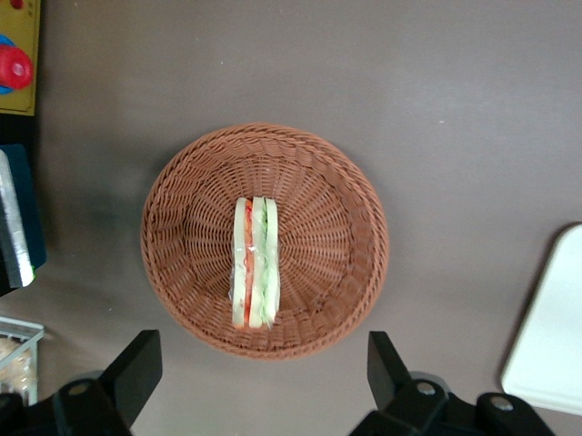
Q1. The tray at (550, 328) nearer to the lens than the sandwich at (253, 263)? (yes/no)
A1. No

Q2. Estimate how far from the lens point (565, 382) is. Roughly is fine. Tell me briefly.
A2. 48 cm or so.

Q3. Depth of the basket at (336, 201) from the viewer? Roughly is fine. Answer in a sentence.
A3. It's 44 cm away.

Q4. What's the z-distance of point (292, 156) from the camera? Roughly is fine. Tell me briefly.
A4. Estimated at 42 cm.

